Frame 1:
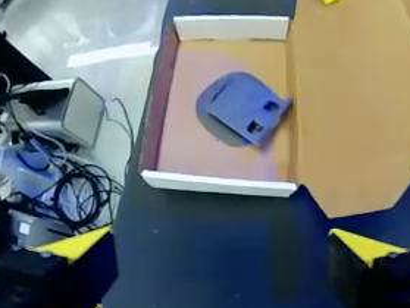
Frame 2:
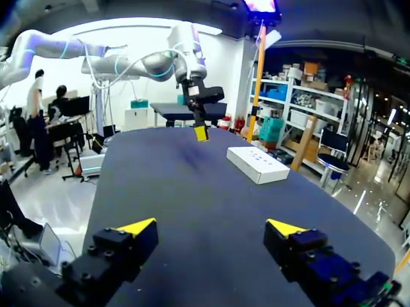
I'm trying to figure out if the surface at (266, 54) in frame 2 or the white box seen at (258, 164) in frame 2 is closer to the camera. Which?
the white box seen at (258, 164) in frame 2
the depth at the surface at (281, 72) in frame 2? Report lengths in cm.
288.8 centimeters
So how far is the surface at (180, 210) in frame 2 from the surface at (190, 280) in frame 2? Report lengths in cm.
16.4 centimeters
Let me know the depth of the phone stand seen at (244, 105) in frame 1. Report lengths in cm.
32.3 centimeters
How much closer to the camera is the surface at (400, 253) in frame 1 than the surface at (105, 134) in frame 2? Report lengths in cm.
171.8 centimeters
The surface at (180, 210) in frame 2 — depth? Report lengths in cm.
32.5 centimeters
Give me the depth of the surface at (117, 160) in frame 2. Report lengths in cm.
50.3 centimeters
